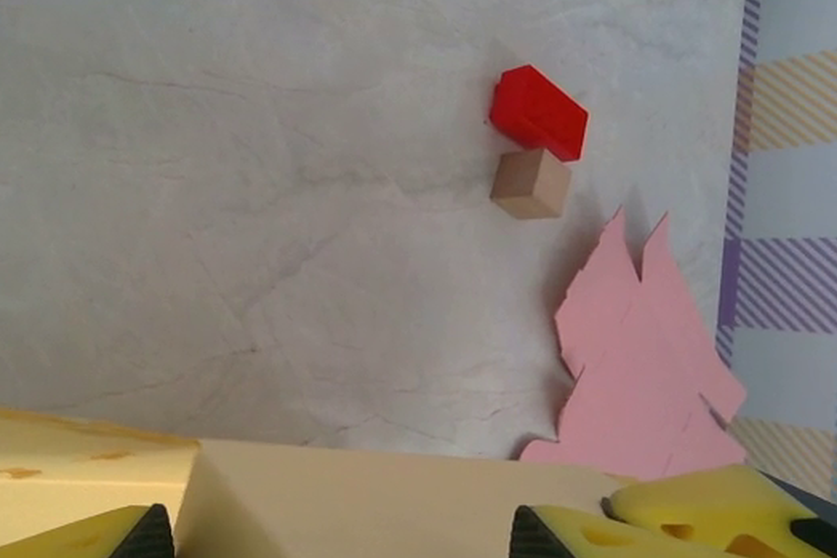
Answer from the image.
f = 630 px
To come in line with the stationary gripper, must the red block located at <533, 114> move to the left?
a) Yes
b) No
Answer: a) Yes
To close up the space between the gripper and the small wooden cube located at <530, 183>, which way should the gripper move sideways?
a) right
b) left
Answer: a) right
